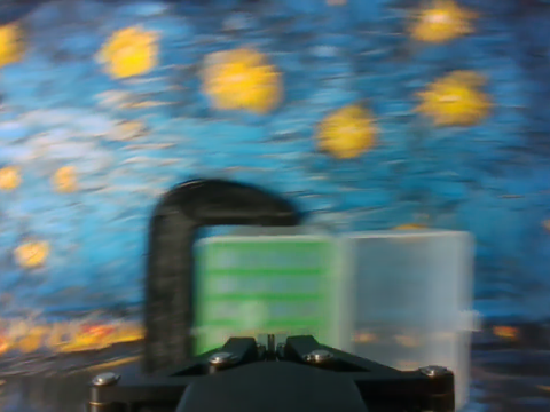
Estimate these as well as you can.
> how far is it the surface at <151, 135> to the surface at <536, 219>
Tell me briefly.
About 351 millimetres.
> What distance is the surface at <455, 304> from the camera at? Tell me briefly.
Maybe 461 millimetres.
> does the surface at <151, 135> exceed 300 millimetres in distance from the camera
yes
